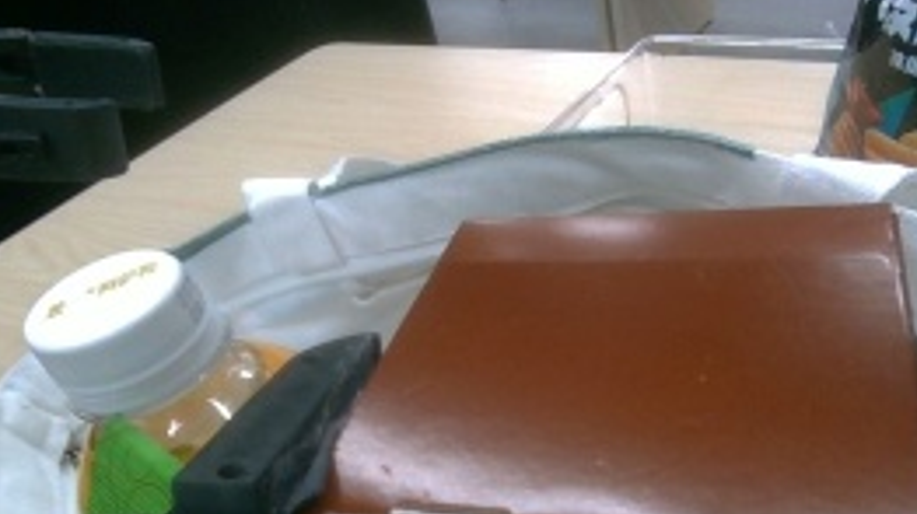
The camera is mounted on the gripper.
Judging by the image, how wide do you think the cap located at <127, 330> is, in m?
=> 0.028 meters.
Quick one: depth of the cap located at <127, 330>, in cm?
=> 13.4 centimeters.
